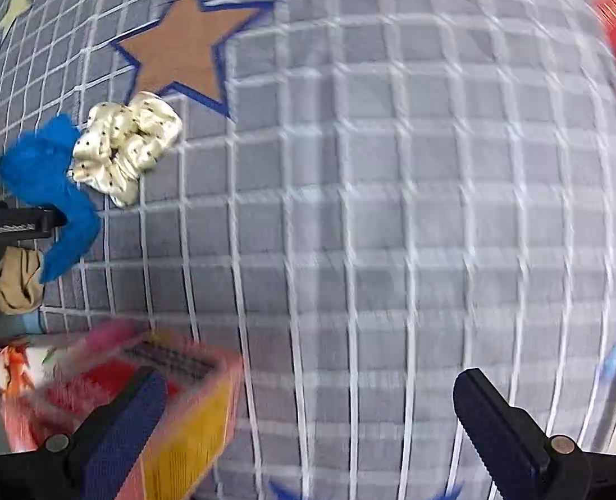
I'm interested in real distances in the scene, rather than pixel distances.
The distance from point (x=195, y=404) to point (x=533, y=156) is 0.262 metres.
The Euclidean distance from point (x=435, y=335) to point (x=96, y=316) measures 0.278 metres.
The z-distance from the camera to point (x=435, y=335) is 0.214 metres.
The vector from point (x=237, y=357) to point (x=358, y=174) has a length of 0.152 metres.
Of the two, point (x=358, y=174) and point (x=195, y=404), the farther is point (x=358, y=174).
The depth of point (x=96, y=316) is 0.264 metres.
